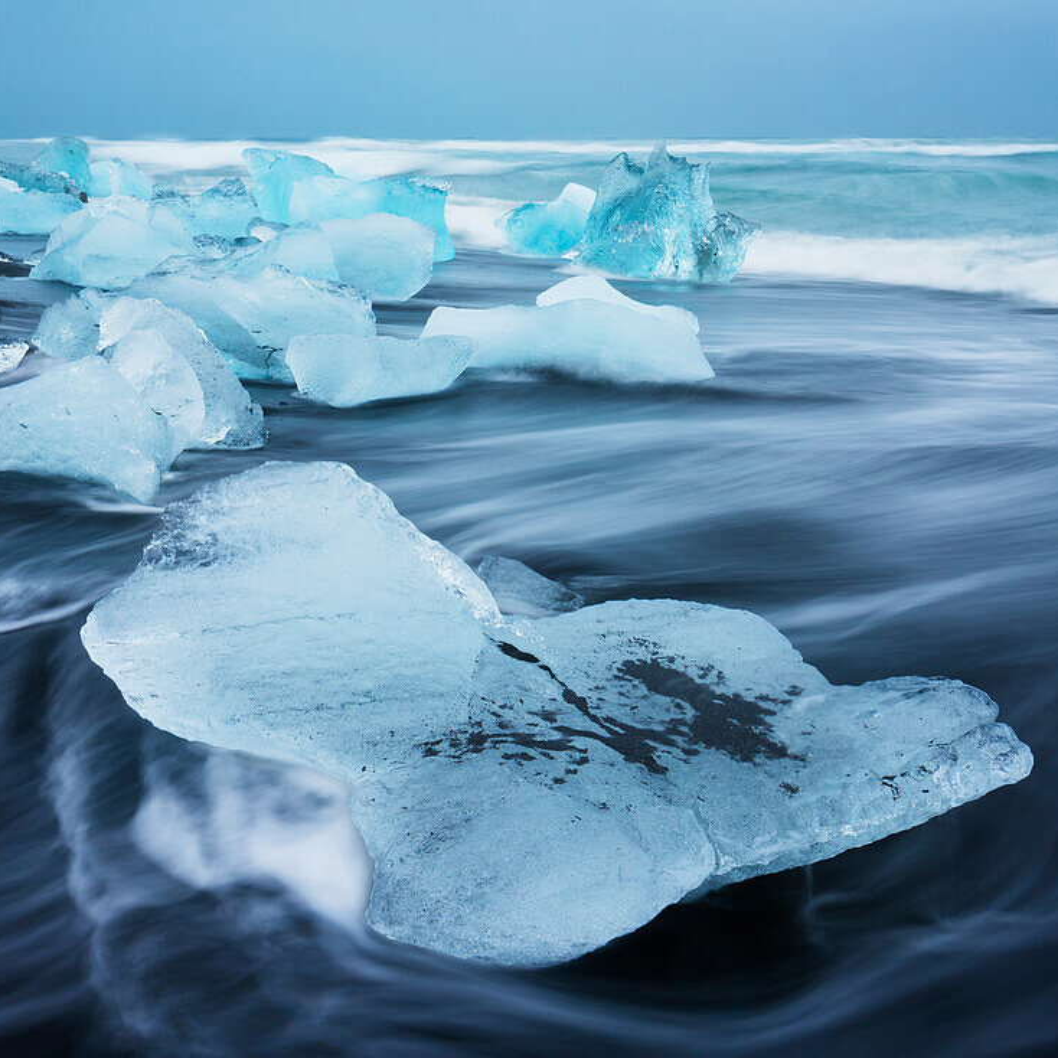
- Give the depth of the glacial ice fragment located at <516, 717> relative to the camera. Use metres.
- 1.920 metres
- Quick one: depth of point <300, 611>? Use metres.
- 2.081 metres
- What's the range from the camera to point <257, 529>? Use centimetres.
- 221.5 centimetres
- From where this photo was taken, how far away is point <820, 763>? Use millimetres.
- 1835 millimetres
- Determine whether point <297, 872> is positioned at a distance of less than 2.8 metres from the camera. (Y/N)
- Y
